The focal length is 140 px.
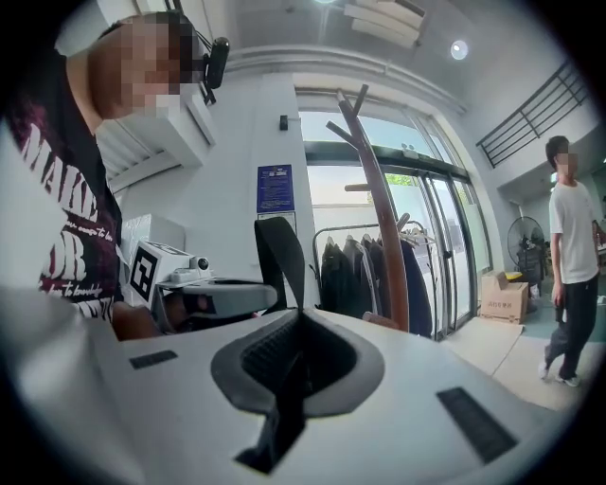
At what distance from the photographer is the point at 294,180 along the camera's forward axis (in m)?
1.15

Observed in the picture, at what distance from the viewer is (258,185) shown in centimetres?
112.8

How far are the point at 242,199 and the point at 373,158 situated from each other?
1079 mm

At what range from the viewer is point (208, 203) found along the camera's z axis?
1.10m

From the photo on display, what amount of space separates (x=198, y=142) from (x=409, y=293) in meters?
2.15

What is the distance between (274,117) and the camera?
130.5cm

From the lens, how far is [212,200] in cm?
110.7

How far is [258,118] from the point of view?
1302mm

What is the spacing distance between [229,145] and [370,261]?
1.66 m

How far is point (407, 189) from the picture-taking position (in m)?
1.65

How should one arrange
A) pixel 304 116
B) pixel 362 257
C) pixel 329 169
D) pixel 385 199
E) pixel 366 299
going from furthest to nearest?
pixel 304 116
pixel 329 169
pixel 362 257
pixel 366 299
pixel 385 199

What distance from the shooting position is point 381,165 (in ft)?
5.35

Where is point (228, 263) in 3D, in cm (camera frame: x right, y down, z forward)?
(-57.3, 17.7, 102.2)

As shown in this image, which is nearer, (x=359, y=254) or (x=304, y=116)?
(x=359, y=254)

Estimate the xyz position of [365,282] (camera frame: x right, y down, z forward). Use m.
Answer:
(0.362, 0.242, 0.769)

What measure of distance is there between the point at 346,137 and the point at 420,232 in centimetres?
115.0

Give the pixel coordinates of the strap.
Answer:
(281,261)

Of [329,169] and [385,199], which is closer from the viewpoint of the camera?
[385,199]
